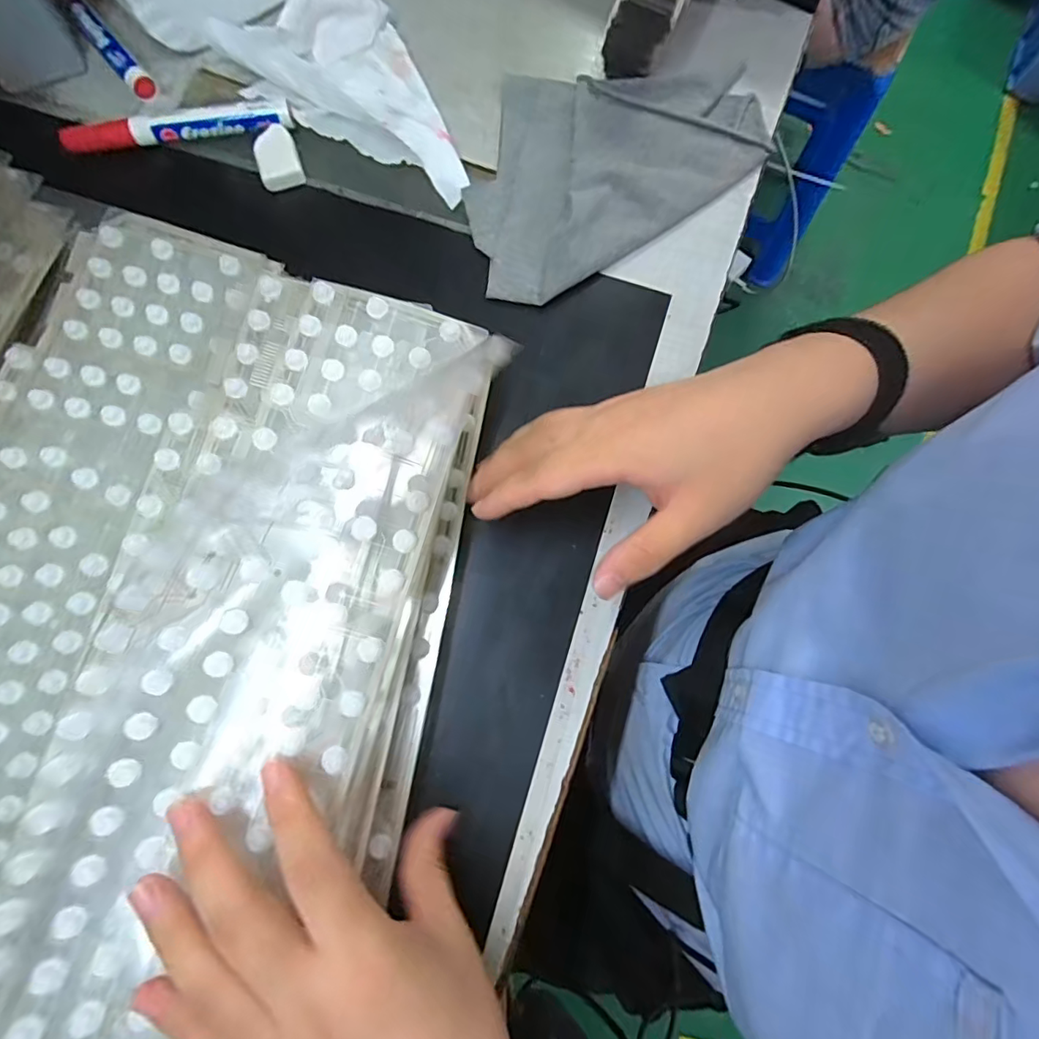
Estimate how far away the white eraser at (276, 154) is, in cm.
34.2
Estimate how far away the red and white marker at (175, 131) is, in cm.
34.1
